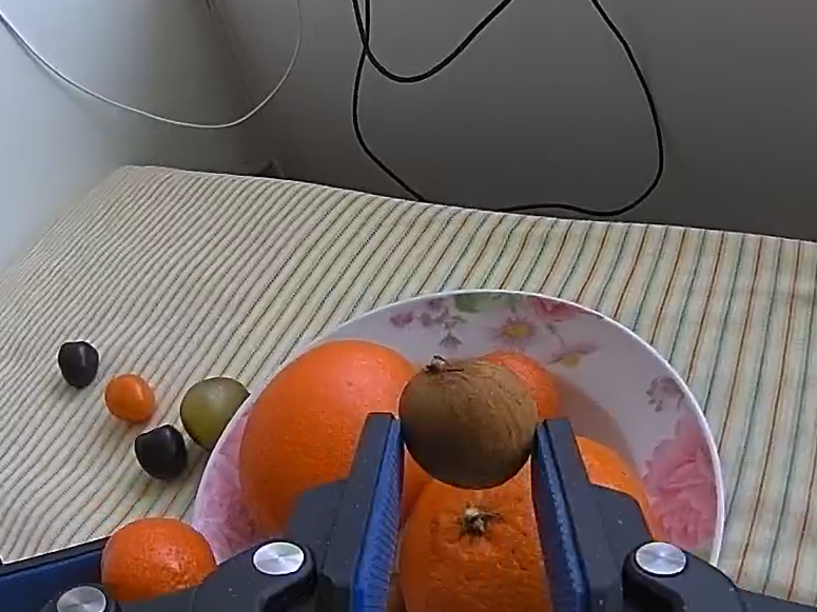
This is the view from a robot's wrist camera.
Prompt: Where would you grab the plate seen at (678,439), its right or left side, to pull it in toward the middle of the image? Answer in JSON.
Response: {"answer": "left"}

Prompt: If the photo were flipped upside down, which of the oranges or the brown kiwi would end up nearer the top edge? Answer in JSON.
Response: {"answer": "the oranges"}

